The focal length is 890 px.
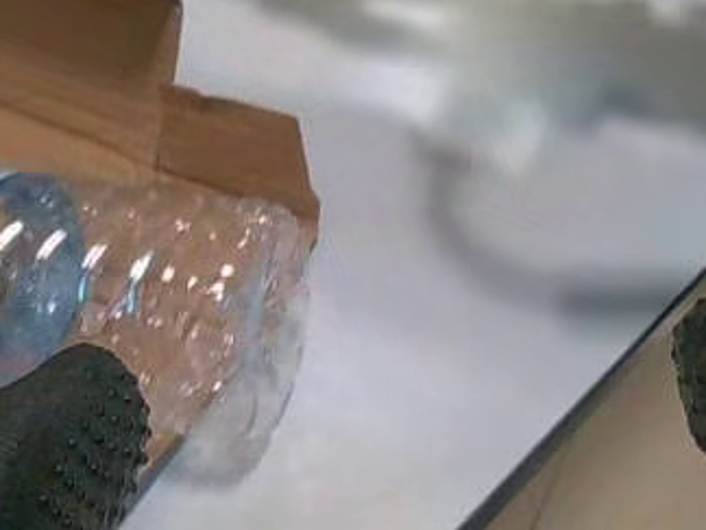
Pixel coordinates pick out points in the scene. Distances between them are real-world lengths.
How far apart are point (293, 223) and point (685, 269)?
10.3 cm

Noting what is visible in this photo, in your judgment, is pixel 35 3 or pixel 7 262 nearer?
pixel 7 262

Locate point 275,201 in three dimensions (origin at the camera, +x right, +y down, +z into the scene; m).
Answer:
(-0.021, -0.017, 0.236)

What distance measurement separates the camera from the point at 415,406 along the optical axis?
21.1cm

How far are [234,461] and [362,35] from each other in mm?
144

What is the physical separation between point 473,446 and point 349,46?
0.136m

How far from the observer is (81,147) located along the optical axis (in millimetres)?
253

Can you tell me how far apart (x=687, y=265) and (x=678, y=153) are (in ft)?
0.121

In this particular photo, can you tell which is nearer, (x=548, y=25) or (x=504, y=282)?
(x=504, y=282)

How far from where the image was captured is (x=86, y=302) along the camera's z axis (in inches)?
7.20

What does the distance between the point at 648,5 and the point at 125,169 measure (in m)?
0.167

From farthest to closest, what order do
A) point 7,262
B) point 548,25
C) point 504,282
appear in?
1. point 548,25
2. point 504,282
3. point 7,262

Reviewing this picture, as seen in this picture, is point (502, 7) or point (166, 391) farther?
point (502, 7)

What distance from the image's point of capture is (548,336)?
219 mm

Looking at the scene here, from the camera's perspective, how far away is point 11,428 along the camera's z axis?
7.3 cm

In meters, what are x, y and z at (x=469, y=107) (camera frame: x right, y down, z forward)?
(0.034, -0.046, 0.263)

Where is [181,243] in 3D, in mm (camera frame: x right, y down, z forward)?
(-36, -4, 186)

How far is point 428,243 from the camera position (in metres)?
0.237

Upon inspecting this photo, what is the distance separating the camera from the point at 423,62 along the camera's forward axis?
27.4 centimetres

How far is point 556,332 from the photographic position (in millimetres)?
220

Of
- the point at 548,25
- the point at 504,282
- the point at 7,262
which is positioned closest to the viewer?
the point at 7,262

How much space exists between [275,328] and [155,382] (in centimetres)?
3.0

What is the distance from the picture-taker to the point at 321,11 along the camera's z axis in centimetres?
29.0
